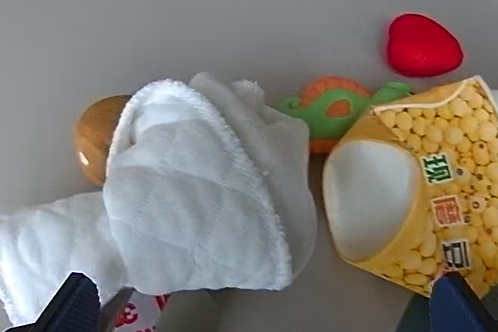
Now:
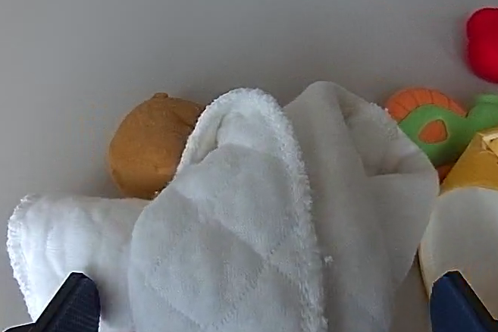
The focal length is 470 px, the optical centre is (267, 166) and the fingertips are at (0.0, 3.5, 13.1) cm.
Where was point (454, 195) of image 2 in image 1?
[342, 151]
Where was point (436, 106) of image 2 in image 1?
[342, 89]
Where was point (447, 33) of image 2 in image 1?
[372, 37]
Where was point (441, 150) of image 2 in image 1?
[342, 122]
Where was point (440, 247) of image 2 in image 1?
[337, 195]
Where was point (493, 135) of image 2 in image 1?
[384, 107]
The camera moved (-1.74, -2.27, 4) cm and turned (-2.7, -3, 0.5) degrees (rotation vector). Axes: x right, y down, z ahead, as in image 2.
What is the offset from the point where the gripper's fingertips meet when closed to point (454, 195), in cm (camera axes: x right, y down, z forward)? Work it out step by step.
In image 1: (342, 151)
Lens distortion: too large to triangulate
Estimated depth ≈ 12.2 cm
Right of the camera ≈ 5.1 cm
Down from the camera ≈ 0.8 cm
From the fingertips = (right, down, depth) - fingertips = (5.1, 0.8, 12.2) - (0.0, 3.5, 13.1) = (5.1, -2.7, -0.9) cm
Between the fingers? no
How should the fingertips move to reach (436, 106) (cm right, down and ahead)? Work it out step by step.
In image 1: (342, 89)
Lens distortion: too large to triangulate
Estimated depth ≈ 16.5 cm
Right of the camera ≈ 6.2 cm
Down from the camera ≈ -2.2 cm
From the fingertips = (right, down, depth) - fingertips = (6.2, -2.2, 16.5) - (0.0, 3.5, 13.1) = (6.2, -5.7, 3.4) cm
Between the fingers? no
